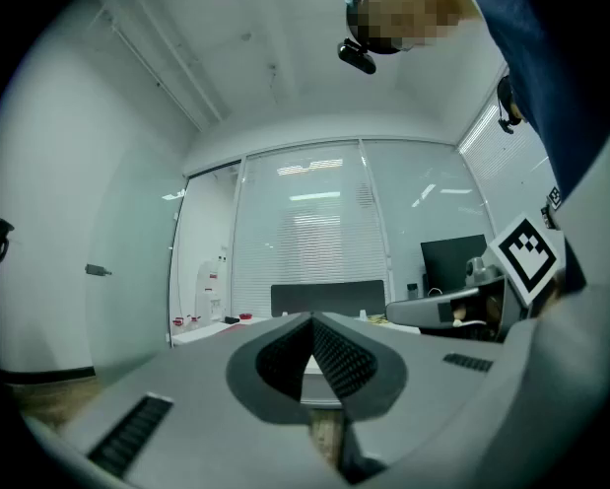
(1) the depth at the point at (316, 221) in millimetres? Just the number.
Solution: 1173
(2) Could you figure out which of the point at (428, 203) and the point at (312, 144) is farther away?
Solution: point at (312, 144)
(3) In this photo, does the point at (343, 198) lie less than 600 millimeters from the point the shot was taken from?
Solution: No
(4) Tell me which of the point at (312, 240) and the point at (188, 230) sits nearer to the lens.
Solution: point at (312, 240)
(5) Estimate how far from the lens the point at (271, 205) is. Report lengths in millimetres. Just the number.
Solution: 1281
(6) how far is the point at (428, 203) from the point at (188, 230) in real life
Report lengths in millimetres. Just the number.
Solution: 2970
